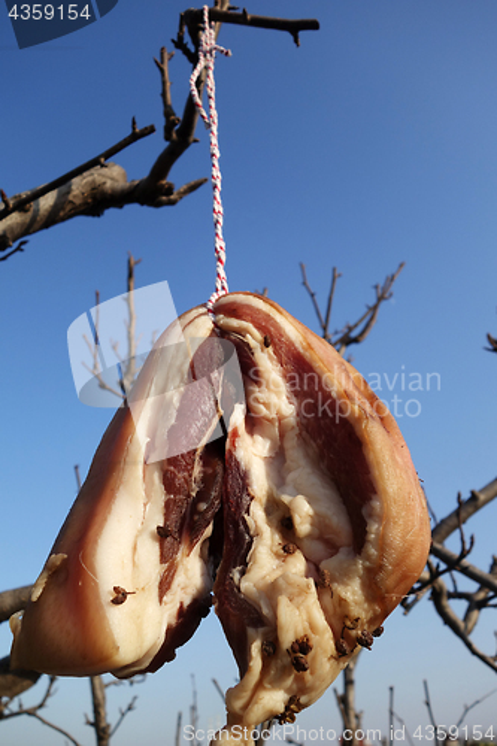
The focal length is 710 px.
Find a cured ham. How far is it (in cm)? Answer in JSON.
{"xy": [236, 516], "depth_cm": 43.7}
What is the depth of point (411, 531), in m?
0.413
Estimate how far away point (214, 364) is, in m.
0.461
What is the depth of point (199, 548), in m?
0.451
